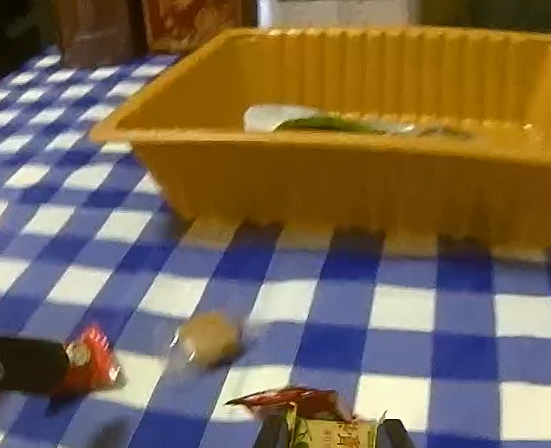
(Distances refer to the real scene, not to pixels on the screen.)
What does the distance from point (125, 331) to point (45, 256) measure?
9.2 cm

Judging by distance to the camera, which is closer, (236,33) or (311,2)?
(236,33)

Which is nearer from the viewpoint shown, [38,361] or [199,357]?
[38,361]

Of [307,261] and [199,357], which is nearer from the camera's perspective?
[199,357]

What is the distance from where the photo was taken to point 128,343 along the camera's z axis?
26.3 cm

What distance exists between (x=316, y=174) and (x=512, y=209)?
97mm

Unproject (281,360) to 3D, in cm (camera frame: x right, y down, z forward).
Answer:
(0.2, 5.6, 24.3)

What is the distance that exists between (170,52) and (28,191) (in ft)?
0.957

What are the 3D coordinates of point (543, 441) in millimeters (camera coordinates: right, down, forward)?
(95, 77, 191)

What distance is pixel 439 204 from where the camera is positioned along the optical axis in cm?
28.9

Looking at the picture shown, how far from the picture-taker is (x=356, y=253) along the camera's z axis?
301mm

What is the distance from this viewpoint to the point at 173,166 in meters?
0.317

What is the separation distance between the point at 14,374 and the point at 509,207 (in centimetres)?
22.8

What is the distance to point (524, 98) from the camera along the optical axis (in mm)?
409

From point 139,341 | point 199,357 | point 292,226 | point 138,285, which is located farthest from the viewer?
point 292,226

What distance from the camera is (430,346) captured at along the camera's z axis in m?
0.241

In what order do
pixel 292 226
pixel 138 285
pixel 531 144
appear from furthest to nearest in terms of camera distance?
pixel 531 144
pixel 292 226
pixel 138 285

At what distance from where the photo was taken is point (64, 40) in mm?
627

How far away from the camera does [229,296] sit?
0.285 metres

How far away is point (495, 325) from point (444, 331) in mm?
23

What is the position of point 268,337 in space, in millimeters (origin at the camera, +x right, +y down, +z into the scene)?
(-3, 49, 258)

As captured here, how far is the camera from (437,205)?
0.291m

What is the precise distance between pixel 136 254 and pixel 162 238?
0.063ft
